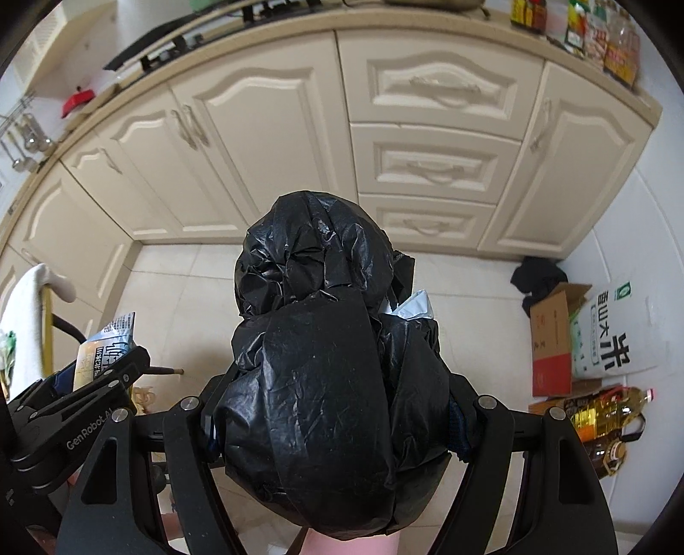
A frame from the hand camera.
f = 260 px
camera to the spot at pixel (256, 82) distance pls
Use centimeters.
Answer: 39.5 cm
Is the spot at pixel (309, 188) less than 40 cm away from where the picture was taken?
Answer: nope
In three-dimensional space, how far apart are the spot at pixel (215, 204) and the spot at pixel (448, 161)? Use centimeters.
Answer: 70.3 cm
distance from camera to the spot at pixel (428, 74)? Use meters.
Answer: 0.339 m
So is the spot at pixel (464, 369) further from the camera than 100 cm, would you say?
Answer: nope
